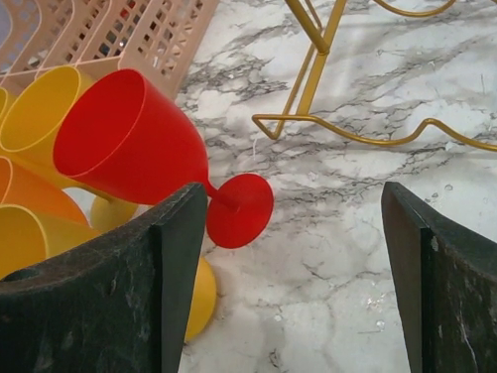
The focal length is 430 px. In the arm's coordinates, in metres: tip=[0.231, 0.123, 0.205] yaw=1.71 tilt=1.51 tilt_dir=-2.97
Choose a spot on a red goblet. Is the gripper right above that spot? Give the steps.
Red goblet: at (128, 144)
Where the gripper would land: (424, 317)
Offset right in the picture ≈ -0.130 m
Offset up in the picture ≈ 0.079 m
Picture right, in the arm's axes = (cos(yaw), sin(yaw)) = (cos(1.71), sin(1.71)) = (-0.139, 0.990)
Picture up, in the arm's axes = (-sin(yaw), cos(yaw)) = (-0.990, -0.139)
Move = offset right × picture right + offset up × picture up = -0.130 × (-0.139, 0.990) + 0.079 × (-0.990, -0.139) = (-0.060, -0.140) m
Target = tip + move = (0.231, 0.123) + (-0.060, -0.140) = (0.171, -0.017) m
Distance to move = √((-0.060)² + (-0.140)²) = 0.152 m
Lined up (within 0.02 m)? 0.152 ≥ 0.02, so no
